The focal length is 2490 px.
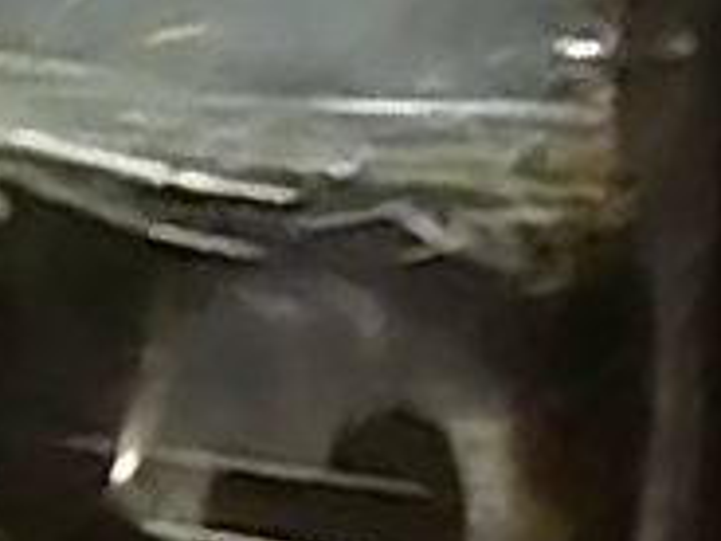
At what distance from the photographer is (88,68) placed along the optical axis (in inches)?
28.49

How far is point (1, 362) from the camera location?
0.819 metres

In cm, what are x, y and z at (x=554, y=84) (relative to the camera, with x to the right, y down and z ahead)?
(5.4, -5.2, 69.3)

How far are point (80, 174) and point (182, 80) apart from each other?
48 millimetres

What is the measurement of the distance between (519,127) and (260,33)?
0.256 ft

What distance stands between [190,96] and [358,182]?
0.055 meters

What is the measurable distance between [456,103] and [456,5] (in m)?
0.034

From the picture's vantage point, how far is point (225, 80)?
72.0cm

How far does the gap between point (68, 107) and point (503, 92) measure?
0.424 feet

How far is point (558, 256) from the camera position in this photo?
726mm

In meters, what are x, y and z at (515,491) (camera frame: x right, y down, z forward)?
(0.052, 0.075, 0.838)

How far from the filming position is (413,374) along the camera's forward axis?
78.2 cm

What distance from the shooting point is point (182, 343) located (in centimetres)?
79.0

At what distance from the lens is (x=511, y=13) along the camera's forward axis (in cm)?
68.7

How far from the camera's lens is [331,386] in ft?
2.602

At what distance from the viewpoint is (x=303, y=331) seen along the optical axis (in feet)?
2.509

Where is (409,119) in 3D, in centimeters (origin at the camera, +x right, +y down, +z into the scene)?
(1.4, -4.3, 71.4)
